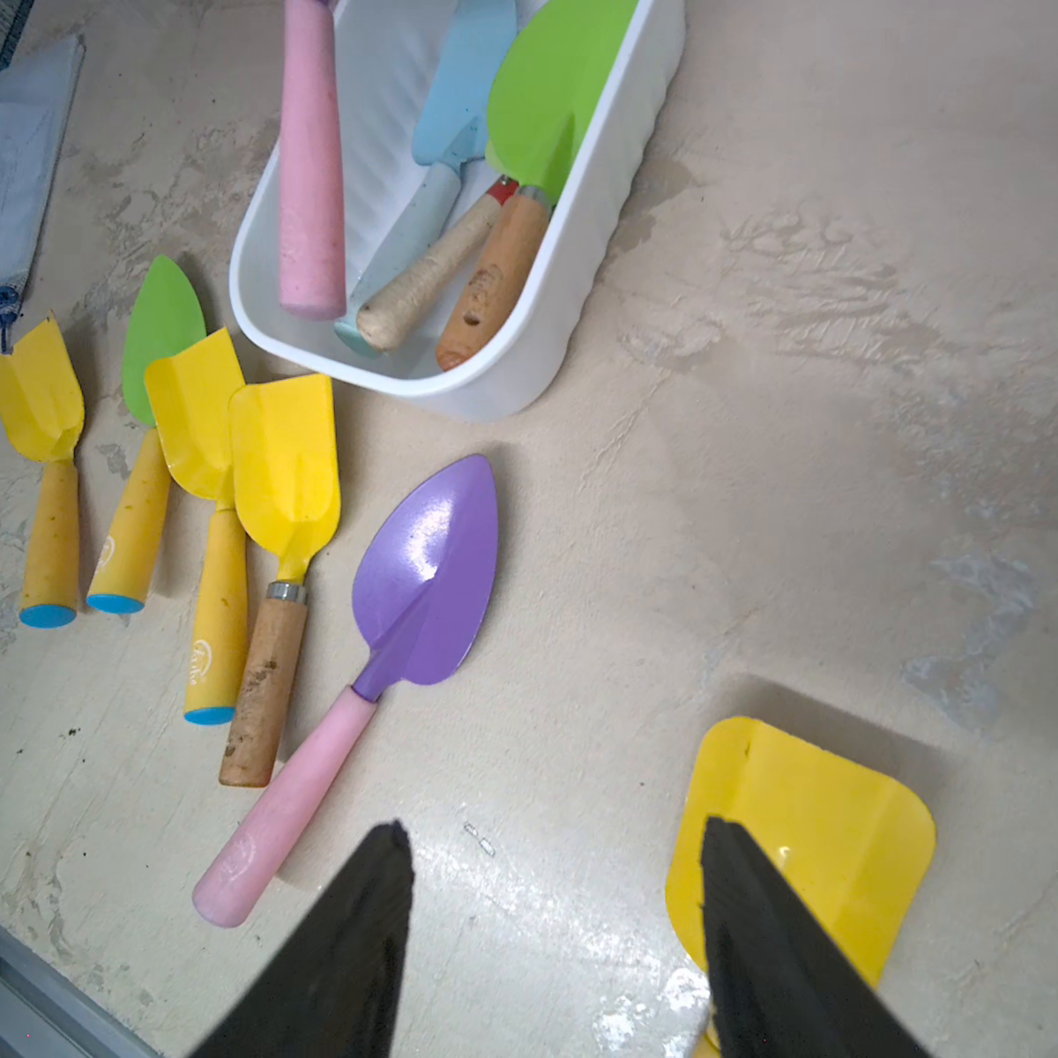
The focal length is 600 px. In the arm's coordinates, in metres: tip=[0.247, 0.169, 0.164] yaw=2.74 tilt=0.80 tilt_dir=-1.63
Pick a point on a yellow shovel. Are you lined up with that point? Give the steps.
Yellow shovel: at (813, 823)
Where the gripper would land if it went straight down: (680, 774)
Offset right in the image ~ 0.046 m
Offset up in the image ~ -0.012 m
Image right, in the arm's axes = (cos(yaw), sin(yaw)) = (cos(2.74), sin(2.74)) = (-0.920, 0.391)
Image up, in the arm's axes = (-sin(yaw), cos(yaw)) = (-0.391, -0.920)
Move = offset right * image right + offset up * image up = 0.046 * (-0.920, 0.391) + (-0.012) * (-0.391, -0.920) = (-0.038, 0.029) m
Goal = tip + move = (0.247, 0.169) + (-0.038, 0.029) = (0.209, 0.198) m
Length of the move = sqrt((-0.038)**2 + 0.029**2) = 0.048 m
Lined up (within 0.02 m)? 0.048 >= 0.02, so no
